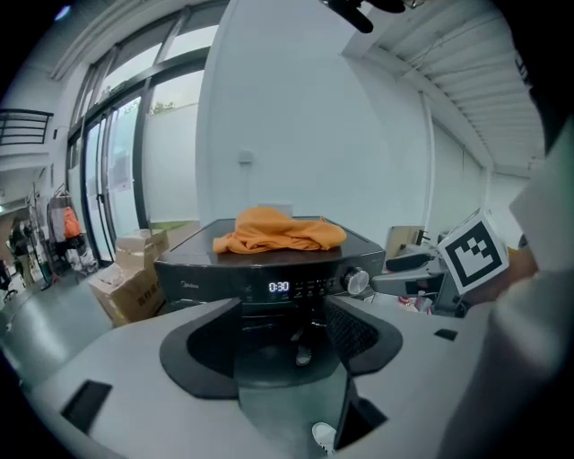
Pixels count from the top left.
> Where along the depth axis is pixel <360, 119>, counting from the camera?
A. 85.4 cm
B. 40.6 cm
C. 179.7 cm
A
> What depth would a depth sensor at the camera report for pixel <334, 109>?
A. 81.8 cm
B. 52.0 cm
A
> Is pixel <239, 286> farther from the camera than pixel <184, 314>, or is it the other way around?
A. pixel <239, 286>
B. pixel <184, 314>
A
> Which of these is closer to the viewer: pixel <295, 298> or pixel <339, 315>?
A. pixel <295, 298>
B. pixel <339, 315>
B
> Along the viewing direction, how far away is pixel <338, 211>?
A. 225.8 cm
B. 106.5 cm
B
> In the actual world, pixel <239, 286> is how far from pixel <334, 109>?
A. 77.9 cm
B. 129.4 cm
B
> For the log: distance between pixel <338, 211> and pixel <295, 298>?
A. 185.2 cm
B. 47.6 cm
C. 93.9 cm
D. 365.3 cm
C
